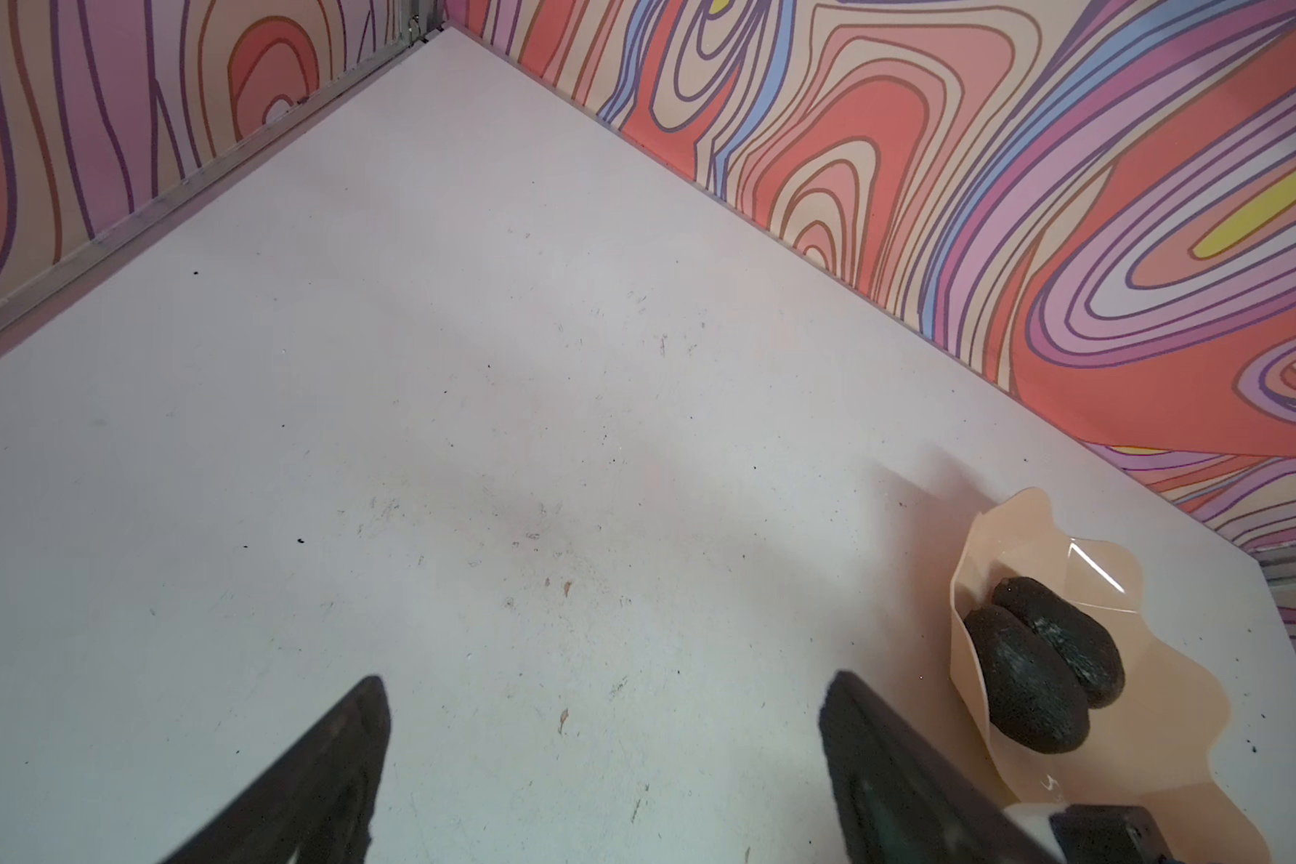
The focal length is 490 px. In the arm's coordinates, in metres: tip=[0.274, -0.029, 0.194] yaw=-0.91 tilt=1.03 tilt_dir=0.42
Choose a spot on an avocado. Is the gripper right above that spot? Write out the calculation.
Avocado: at (1046, 612)
Where the gripper would land: (458, 721)
Offset right in the image ≈ 0.395 m
Offset up in the image ≈ 0.060 m
Image right, in the arm's axes = (cos(yaw), sin(yaw)) = (cos(-0.91), sin(-0.91)) = (0.614, -0.790)
Image up, in the arm's axes = (-sin(yaw), cos(yaw)) = (0.790, 0.614)
Move = offset right * image right + offset up * image up = 0.395 * (0.614, -0.790) + 0.060 * (0.790, 0.614) = (0.290, -0.275) m
New position = tip + move = (0.274, -0.029) + (0.290, -0.275) = (0.564, -0.304) m
Distance to move = sqrt(0.290^2 + (-0.275)^2) = 0.400 m
Lined up (within 0.02 m)? 0.400 >= 0.02, so no
